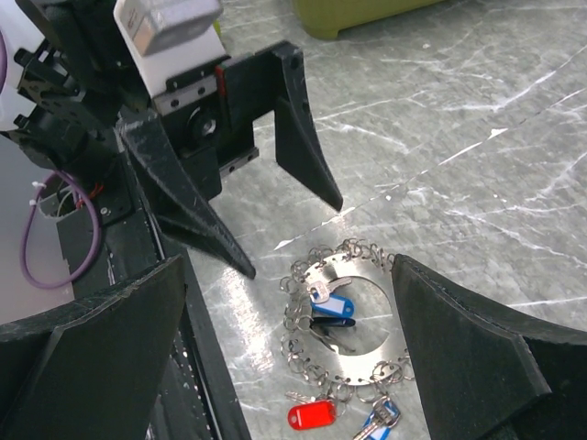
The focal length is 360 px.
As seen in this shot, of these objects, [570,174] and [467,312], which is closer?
[467,312]

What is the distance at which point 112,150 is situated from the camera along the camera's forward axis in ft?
1.76

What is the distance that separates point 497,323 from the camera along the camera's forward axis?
0.254 feet

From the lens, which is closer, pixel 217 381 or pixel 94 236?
pixel 217 381

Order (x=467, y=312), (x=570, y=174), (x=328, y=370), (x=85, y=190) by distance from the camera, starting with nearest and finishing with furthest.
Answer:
(x=467, y=312)
(x=328, y=370)
(x=570, y=174)
(x=85, y=190)

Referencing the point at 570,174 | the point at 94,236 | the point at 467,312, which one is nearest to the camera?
the point at 467,312

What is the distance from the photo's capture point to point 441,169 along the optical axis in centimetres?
44.4

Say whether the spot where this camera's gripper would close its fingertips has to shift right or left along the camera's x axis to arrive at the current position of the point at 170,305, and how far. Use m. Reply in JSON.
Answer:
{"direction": "left", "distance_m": 0.042}

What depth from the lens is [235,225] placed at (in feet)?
1.53

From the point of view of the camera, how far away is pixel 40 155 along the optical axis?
0.43 meters

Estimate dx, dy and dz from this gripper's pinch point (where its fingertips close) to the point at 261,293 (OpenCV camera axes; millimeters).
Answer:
(-39, 70, 272)

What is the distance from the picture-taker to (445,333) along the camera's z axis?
0.10m

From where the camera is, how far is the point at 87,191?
516 millimetres

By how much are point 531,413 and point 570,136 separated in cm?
48.2

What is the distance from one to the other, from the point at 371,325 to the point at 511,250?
0.564ft

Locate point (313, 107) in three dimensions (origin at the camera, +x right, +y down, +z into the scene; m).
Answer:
(0.019, -0.160, 0.521)

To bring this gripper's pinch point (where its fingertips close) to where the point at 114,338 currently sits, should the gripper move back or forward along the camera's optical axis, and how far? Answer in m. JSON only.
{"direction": "back", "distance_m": 0.056}

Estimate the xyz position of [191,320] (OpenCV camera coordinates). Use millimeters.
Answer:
(-129, 121, 427)

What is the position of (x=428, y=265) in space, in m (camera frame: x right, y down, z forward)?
(0.142, 0.052, 0.399)

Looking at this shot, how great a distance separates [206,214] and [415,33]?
48.0 cm

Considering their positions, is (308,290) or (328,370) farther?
(308,290)

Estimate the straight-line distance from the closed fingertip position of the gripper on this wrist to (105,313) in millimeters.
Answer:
75

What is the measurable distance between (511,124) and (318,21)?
1.021 ft

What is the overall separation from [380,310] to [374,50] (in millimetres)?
387

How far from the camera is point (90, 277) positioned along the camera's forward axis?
470 millimetres

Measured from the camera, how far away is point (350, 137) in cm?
48.8

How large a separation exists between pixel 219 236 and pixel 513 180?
1.179 ft
